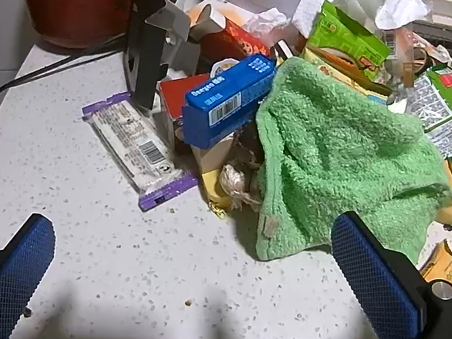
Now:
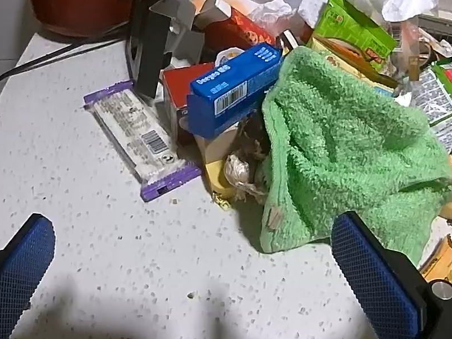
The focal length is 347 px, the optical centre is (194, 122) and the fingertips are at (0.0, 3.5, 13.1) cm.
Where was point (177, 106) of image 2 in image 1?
[173, 117]
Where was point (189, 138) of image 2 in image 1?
[186, 148]
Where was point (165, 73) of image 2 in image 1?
[161, 84]
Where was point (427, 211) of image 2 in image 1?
[422, 217]
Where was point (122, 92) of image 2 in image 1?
[120, 104]
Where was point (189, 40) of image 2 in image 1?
[185, 51]
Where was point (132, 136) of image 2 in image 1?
[129, 146]
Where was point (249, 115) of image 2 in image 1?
[244, 125]
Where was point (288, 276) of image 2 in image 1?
[285, 282]
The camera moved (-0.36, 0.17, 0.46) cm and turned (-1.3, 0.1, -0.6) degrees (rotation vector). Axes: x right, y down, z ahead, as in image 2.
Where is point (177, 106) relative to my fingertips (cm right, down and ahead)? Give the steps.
Same point in image 1: (173, 117)
Lens distortion: small
Without the rotation = (173, 117) rotated by (1.3, -0.1, 0.6) degrees = (172, 109)
Parallax in x = 172 - 177 = -5 px, too small to triangulate
Estimated depth ≈ 28.2 cm
Right of the camera = (x - centre x) × depth / focal length = (177 - 194) × 28.2 / 347 = -1.4 cm
Down from the camera = (y - centre y) × depth / focal length = (106 - 122) × 28.2 / 347 = -1.3 cm
From the fingertips = (right, down, depth) - fingertips = (-1.4, -1.3, 28.2) - (0.0, 3.5, 13.1) = (-1.4, -4.8, 15.1) cm
Between the fingers? no
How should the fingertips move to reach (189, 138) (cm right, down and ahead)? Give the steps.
Same point in image 1: (186, 148)
Lens distortion: small
Without the rotation = (186, 148) rotated by (1.3, -0.1, 0.6) degrees = (185, 140)
Parallax in x = 185 - 189 = -4 px, too small to triangulate
Estimated depth ≈ 30.2 cm
Right of the camera = (x - centre x) × depth / focal length = (189 - 194) × 30.2 / 347 = -0.4 cm
Down from the camera = (y - centre y) × depth / focal length = (138 - 122) × 30.2 / 347 = 1.4 cm
From the fingertips = (right, down, depth) - fingertips = (-0.4, 1.4, 30.2) - (0.0, 3.5, 13.1) = (-0.4, -2.1, 17.1) cm
Between the fingers? no
